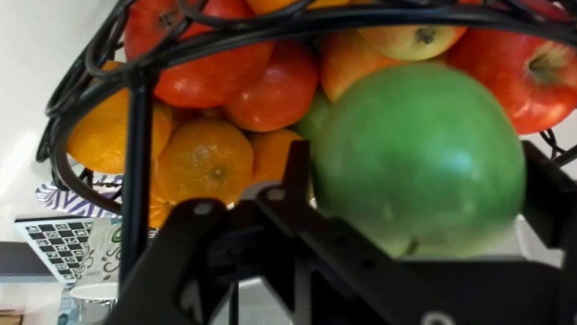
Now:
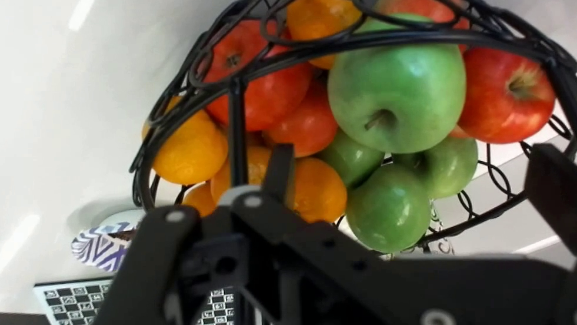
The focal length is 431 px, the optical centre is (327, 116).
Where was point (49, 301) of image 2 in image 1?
[32, 235]
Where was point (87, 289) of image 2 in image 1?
[69, 225]
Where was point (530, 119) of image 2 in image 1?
[551, 111]
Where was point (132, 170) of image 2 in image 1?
[41, 159]
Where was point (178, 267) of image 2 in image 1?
on the gripper
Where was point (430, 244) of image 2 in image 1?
hidden
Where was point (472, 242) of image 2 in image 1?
hidden
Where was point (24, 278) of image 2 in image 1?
[1, 215]
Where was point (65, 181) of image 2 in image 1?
[15, 131]
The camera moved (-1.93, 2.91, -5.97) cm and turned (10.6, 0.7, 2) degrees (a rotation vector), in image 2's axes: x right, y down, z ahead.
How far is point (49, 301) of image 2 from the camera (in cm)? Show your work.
In image 1: (32, 235)
Lens distortion: small
With the camera's turn undone = (32, 235) rotated by (-10.6, -0.7, -2) degrees = (8, 340)
Shift in x = 8 - 49 = -41 px
Pixels from centre = 8 - 327 = -319 px
Depth = (focal length * move right - pixels from centre * move ahead) / shift = (431 * (-1.93) - (-319) * (-5.97)) / (-41) = (-831.83 - 1904.43) / (-41) = -2736.26 / (-41) = 66.7 cm
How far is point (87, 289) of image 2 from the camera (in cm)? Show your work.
In image 1: (69, 225)
Lens distortion: small
With the camera's turn undone = (69, 225) rotated by (-10.6, -0.7, -2) degrees = (49, 326)
Shift in x = 49 - 87 = -38 px
Pixels from centre = 49 - 327 = -278 px
Depth = (focal length * move right - pixels from centre * move ahead) / shift = (431 * (-1.93) - (-278) * (-5.97)) / (-38) = (-831.83 - 1659.66) / (-38) = -2491.49 / (-38) = 65.6 cm
